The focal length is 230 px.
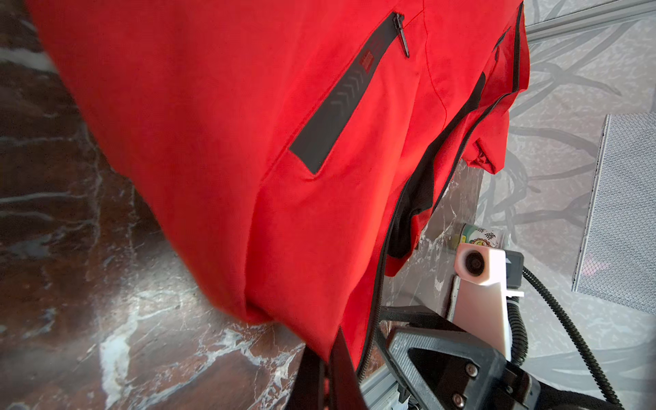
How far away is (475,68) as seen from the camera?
0.870ft

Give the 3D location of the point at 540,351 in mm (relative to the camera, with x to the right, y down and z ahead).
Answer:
(531, 342, 572)

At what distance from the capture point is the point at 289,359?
0.20m

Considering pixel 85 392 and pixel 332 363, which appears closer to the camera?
pixel 332 363

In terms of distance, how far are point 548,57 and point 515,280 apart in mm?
745

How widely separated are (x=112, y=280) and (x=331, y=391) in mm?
111

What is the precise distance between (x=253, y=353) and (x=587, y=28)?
0.96 meters

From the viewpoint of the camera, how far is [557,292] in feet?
1.85

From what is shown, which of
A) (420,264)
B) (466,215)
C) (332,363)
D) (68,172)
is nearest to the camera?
(332,363)

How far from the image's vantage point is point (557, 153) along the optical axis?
590 mm

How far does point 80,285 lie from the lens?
0.10m

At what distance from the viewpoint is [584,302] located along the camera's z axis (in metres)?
0.53

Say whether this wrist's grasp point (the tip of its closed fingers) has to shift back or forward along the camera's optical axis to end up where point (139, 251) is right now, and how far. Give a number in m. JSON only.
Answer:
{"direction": "forward", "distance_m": 0.018}

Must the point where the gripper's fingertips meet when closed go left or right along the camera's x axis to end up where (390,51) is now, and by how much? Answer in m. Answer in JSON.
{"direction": "right", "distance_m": 0.051}

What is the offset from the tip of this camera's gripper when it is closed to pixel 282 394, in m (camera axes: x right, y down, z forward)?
(-0.037, 0.100, 0.101)

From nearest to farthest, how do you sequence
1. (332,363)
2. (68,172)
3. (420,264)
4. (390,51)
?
(332,363)
(68,172)
(390,51)
(420,264)

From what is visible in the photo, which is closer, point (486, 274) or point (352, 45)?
point (352, 45)

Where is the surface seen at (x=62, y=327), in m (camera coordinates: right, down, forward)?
(-0.112, 0.049, 0.097)

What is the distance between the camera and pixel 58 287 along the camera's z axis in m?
0.10

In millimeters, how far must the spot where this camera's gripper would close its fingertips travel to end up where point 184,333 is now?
92

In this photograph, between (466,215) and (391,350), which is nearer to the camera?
(391,350)

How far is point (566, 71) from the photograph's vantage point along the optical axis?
1.949ft

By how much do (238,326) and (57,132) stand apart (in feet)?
0.43

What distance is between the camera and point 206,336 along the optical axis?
0.465 ft

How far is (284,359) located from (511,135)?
0.79 meters

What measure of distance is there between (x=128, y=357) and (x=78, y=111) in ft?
0.36

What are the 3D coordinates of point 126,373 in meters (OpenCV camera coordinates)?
(-0.101, 0.080, 0.115)
